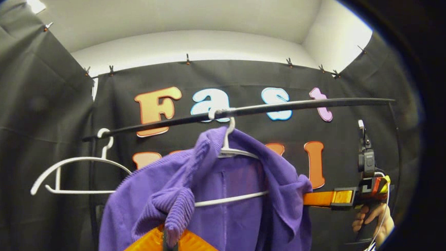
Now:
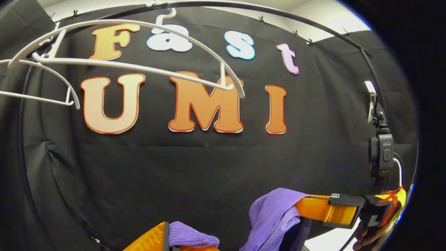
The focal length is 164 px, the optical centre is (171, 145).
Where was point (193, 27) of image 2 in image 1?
[231, 89]
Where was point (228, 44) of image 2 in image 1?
[266, 105]
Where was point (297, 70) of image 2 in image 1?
[330, 116]
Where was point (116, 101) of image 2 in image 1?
hidden
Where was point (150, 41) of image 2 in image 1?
[194, 111]
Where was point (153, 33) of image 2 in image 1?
[194, 101]
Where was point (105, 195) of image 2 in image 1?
out of view
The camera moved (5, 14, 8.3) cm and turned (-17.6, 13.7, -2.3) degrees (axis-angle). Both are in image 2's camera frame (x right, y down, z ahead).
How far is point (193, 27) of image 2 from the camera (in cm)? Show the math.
In image 1: (231, 89)
Lens distortion: too large to triangulate
Depth by eye: about 67.2 cm
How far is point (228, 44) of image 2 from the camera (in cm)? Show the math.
In image 1: (266, 105)
Lens distortion: too large to triangulate
Depth by eye: about 68.7 cm
